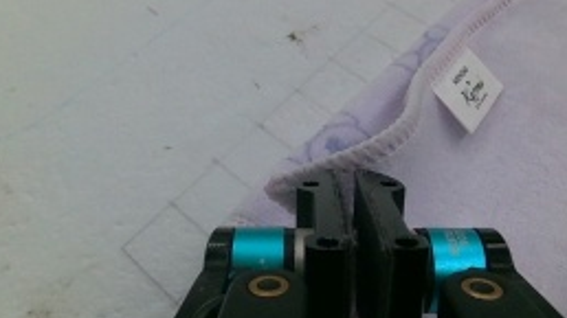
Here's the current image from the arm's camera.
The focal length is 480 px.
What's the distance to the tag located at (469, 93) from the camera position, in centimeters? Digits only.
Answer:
16.6
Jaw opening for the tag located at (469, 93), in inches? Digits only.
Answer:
0.8
